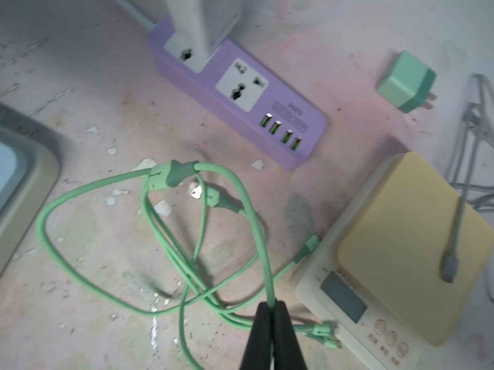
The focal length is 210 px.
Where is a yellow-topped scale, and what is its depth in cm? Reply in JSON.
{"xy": [410, 240], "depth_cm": 19.3}
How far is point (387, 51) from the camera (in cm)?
25.5
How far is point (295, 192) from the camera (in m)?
0.212
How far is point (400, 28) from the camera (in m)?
0.263
